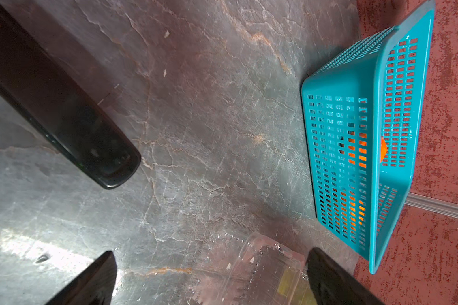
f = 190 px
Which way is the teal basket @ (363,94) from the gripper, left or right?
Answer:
right
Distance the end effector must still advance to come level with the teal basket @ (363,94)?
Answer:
0.156 m
